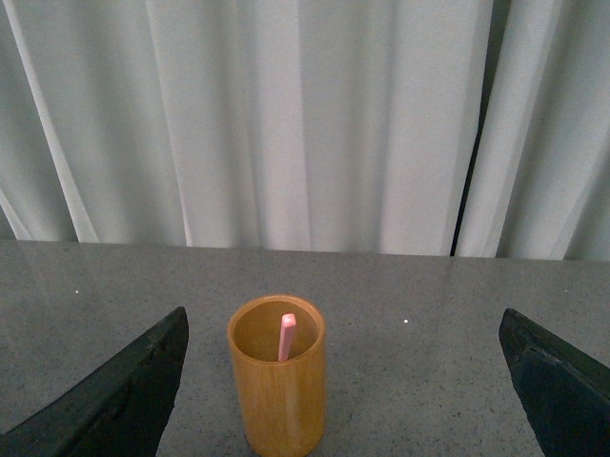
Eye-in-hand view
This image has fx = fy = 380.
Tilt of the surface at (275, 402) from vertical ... 1°
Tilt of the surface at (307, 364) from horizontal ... 88°
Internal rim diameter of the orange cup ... 7.4 cm
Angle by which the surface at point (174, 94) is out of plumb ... 3°
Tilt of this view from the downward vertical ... 62°
